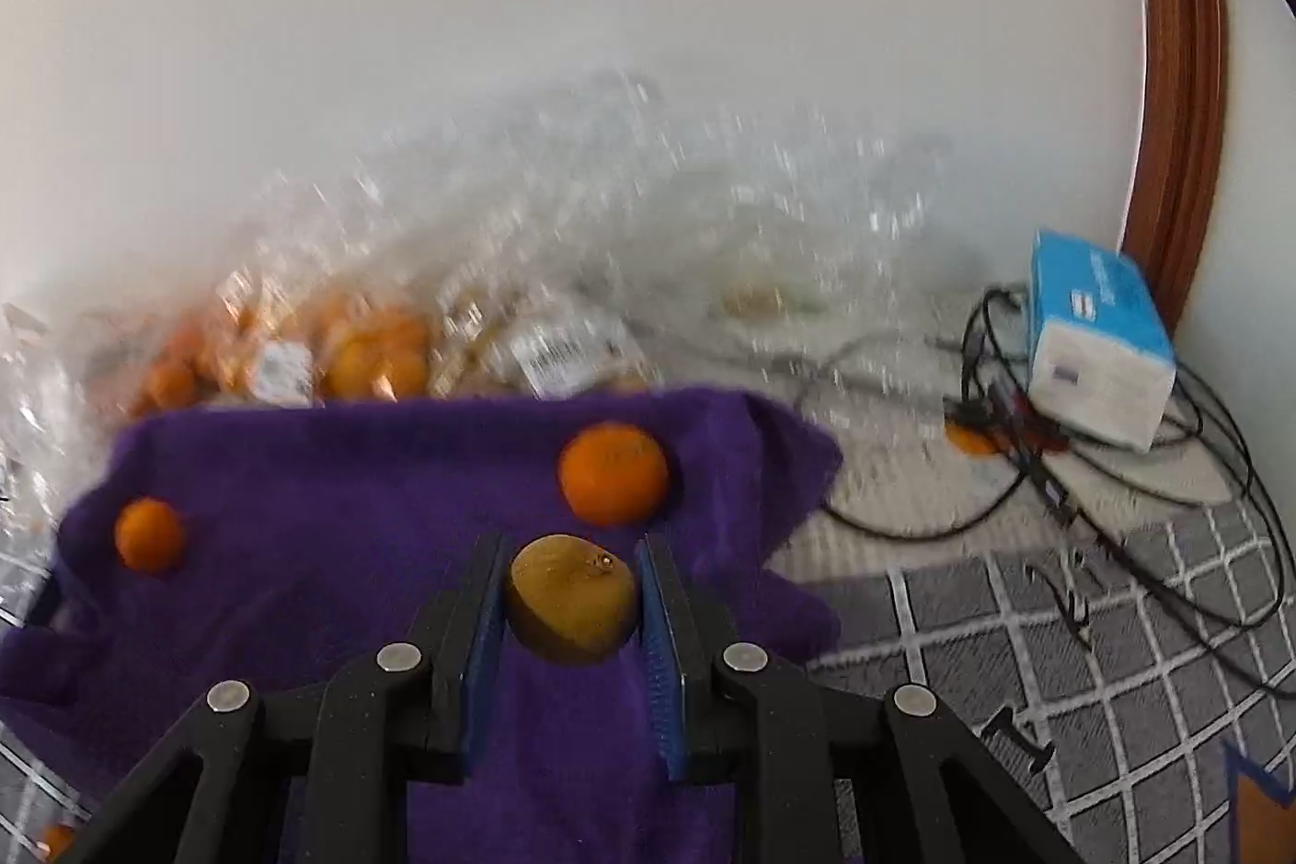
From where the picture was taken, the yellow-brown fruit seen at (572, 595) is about 9.3 cm away.
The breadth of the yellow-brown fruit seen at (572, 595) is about 2.4 cm.
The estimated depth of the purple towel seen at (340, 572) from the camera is 21.8 cm.
